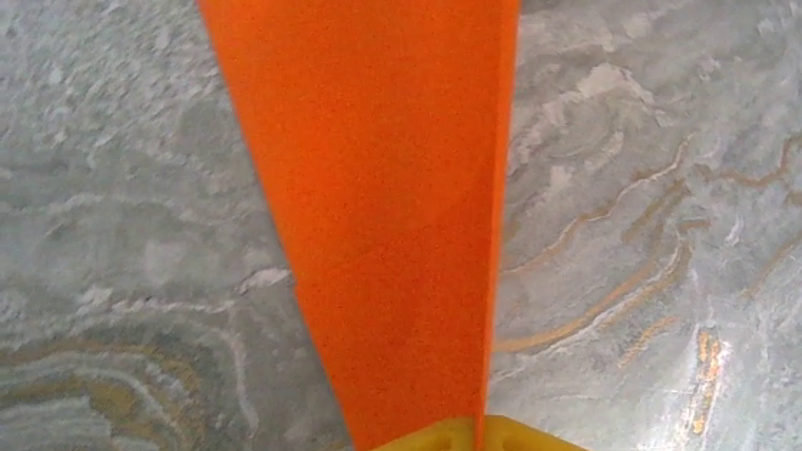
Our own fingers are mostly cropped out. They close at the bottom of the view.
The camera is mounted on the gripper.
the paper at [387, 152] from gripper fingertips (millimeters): 65
